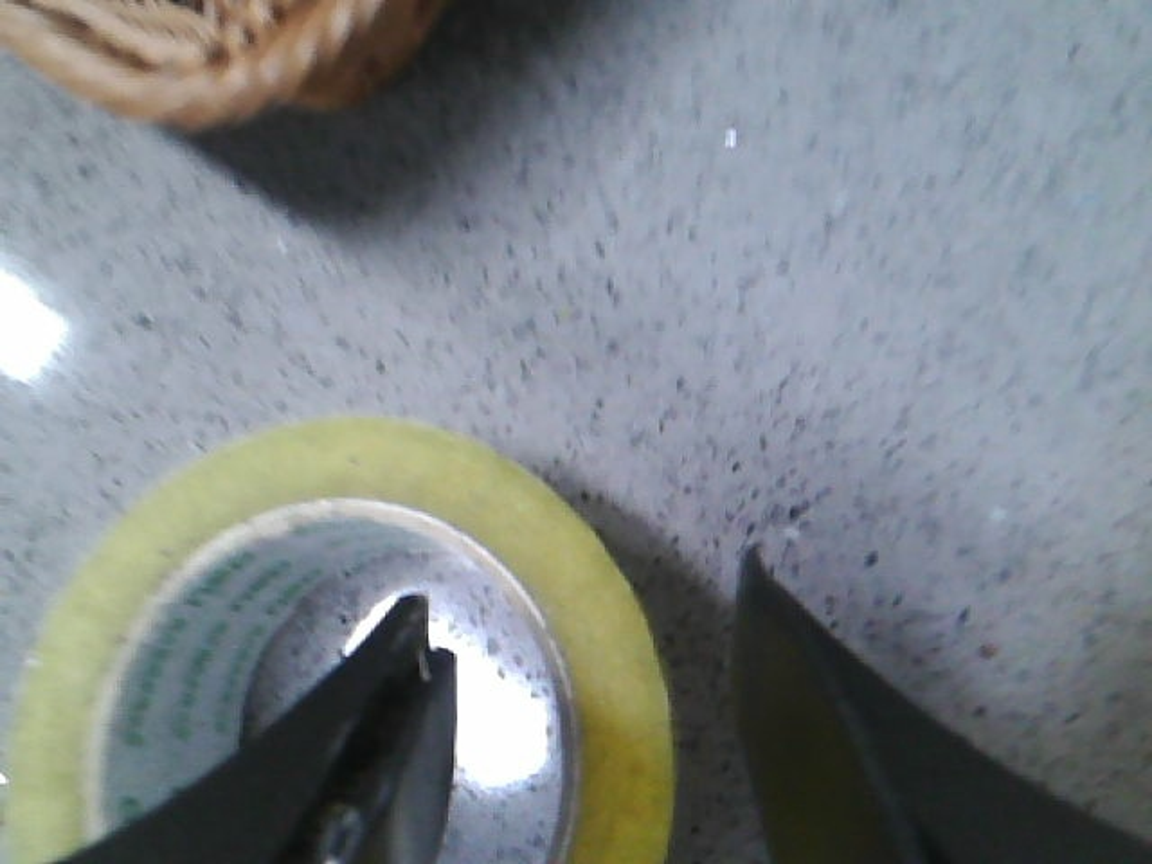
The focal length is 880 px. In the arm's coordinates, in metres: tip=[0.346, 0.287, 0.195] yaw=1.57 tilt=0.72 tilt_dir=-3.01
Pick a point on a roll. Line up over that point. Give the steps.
Roll: at (612, 684)
Going straight down, the gripper lands at: (613, 670)
Error right in the picture: about 0.000 m
Error up in the picture: about -0.003 m
Picture right, in the arm's axes = (cos(yaw), sin(yaw)) = (cos(1.57), sin(1.57)) = (0.001, 1.000)
Picture up, in the arm's axes = (-sin(yaw), cos(yaw)) = (-1.000, 0.001)
Move = error right * picture right + error up * picture up = 0.000 * (0.001, 1.000) + (-0.003) * (-1.000, 0.001) = (0.003, 0.000) m
Goal = tip + move = (0.346, 0.287) + (0.003, 0.000) = (0.349, 0.287) m
Distance to move = sqrt(0.003^2 + 0.000^2) = 0.003 m
Already lined up (within 0.02 m)? 0.003 < 0.02, so yes
